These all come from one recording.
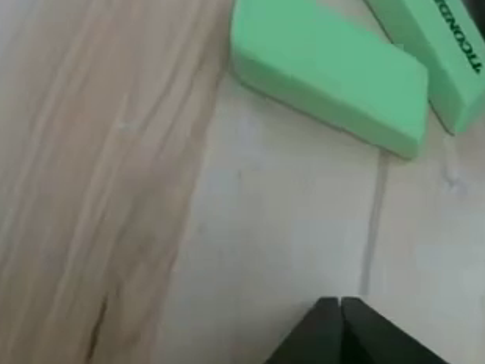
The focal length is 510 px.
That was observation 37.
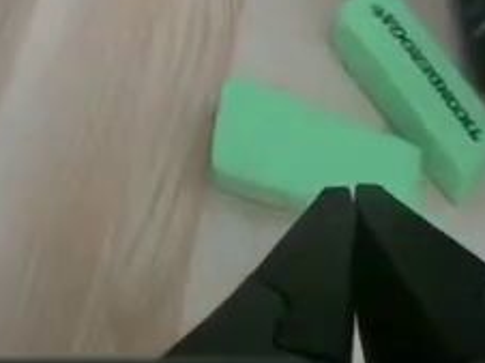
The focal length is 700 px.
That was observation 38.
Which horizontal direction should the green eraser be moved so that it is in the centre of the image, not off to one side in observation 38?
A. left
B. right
A. left
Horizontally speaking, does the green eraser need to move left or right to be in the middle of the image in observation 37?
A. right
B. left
B. left
